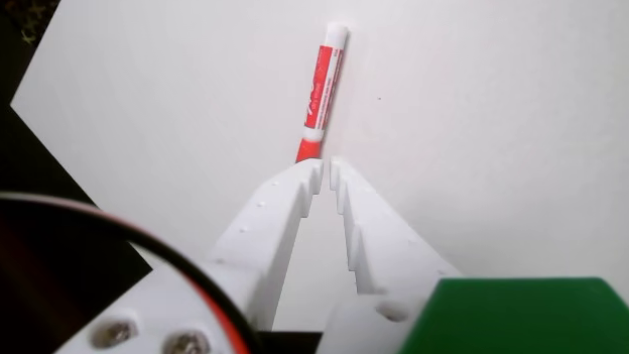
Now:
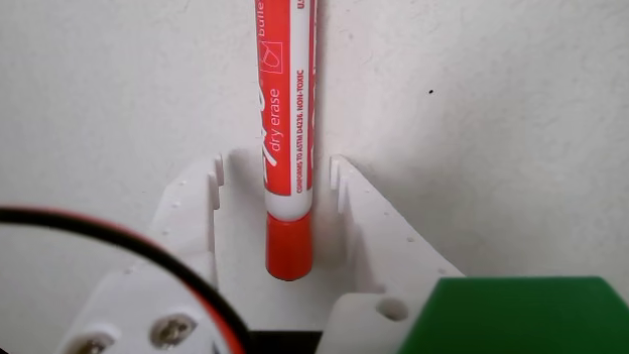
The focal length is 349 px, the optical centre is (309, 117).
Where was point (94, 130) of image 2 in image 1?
[222, 97]
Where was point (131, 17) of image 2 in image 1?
[259, 48]
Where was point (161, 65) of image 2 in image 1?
[266, 72]
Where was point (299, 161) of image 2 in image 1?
[320, 122]
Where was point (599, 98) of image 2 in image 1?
[456, 120]
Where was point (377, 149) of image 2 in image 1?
[357, 129]
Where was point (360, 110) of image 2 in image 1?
[353, 108]
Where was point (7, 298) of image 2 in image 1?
[126, 190]
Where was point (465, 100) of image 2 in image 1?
[399, 111]
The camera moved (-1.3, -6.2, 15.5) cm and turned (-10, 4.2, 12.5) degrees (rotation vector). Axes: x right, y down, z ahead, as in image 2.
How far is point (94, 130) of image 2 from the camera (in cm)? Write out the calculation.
In image 1: (222, 97)
Lens distortion: small
Without the rotation = (222, 97) rotated by (10, -4.2, -12.5) degrees = (183, 57)
Parallax in x = 183 - 94 = 89 px
Pixels from centre = 183 - 309 = -126 px
Depth = (focal length × move right - pixels from centre × move ahead) / parallax = (349 × (-1.3) - (-126) × 15.5) / 89 = (-453.7 - (-1953)) / 89 = 1499.3 / 89 = 16.8 cm
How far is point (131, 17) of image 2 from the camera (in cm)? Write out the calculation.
In image 1: (259, 48)
Lens distortion: small
Without the rotation = (259, 48) rotated by (10, -4.2, -12.5) degrees = (208, -3)
Parallax in x = 208 - 131 = 77 px
Pixels from centre = 208 - 309 = -101 px
Depth = (focal length × move right - pixels from centre × move ahead) / parallax = (349 × (-1.3) - (-101) × 15.5) / 77 = (-453.7 - (-1565.5)) / 77 = 1111.8 / 77 = 14.4 cm
